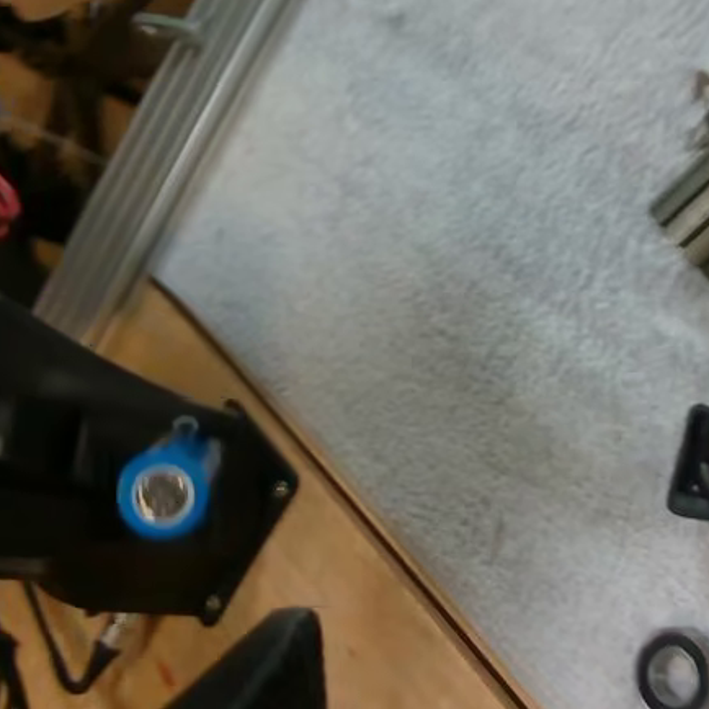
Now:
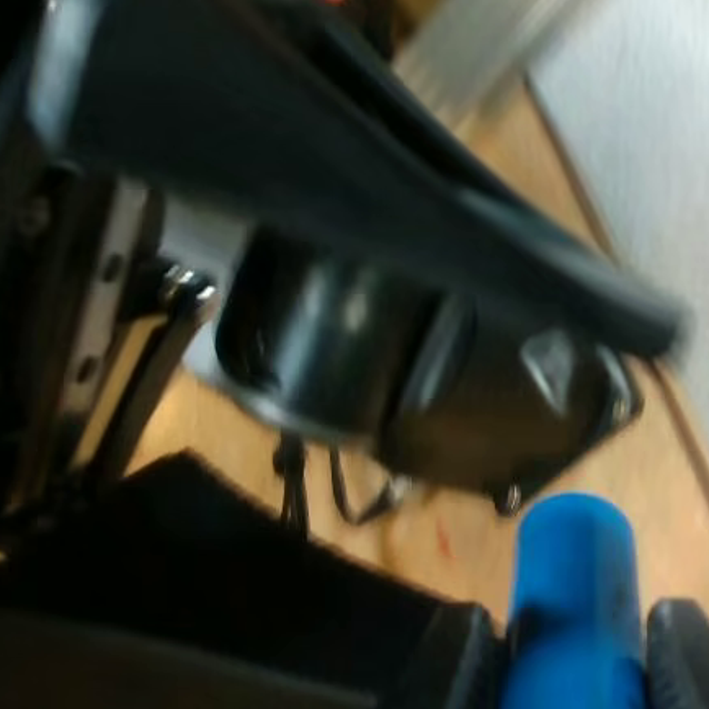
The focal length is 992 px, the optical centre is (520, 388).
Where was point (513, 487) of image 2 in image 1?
[211, 598]
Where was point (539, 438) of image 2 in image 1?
[216, 537]
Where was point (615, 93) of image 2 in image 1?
[221, 262]
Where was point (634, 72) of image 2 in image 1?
[231, 242]
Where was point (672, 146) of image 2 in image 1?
[271, 284]
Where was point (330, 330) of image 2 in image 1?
out of view
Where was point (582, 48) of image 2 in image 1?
[189, 238]
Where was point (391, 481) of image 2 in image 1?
[106, 642]
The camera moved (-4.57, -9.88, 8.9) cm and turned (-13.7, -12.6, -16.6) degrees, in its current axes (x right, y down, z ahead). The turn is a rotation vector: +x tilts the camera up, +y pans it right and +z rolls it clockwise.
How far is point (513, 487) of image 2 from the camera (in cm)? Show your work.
In image 1: (211, 598)
Lens distortion: small
With the camera's turn undone = (211, 598) rotated by (13.7, 12.6, 16.6) degrees = (428, 296)
Parallax in y = 296 - 487 = -191 px
Pixels from centre = 296 - 388 = -92 px
Depth = (focal length × move down - pixels from centre × move ahead) / parallax = (992 × (-9.88) - (-92) × 8.9) / (-191) = (-9800.96 - (-818.8)) / (-191) = -8982.16 / (-191) = 47.0 cm
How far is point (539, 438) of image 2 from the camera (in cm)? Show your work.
In image 1: (216, 537)
Lens distortion: small
With the camera's turn undone = (216, 537) rotated by (13.7, 12.6, 16.6) degrees = (446, 241)
Parallax in y = 241 - 438 = -197 px
Pixels from centre = 241 - 388 = -147 px
Depth = (focal length × move down - pixels from centre × move ahead) / parallax = (992 × (-9.88) - (-147) × 8.9) / (-197) = (-9800.96 - (-1308.3)) / (-197) = -8492.66 / (-197) = 43.1 cm
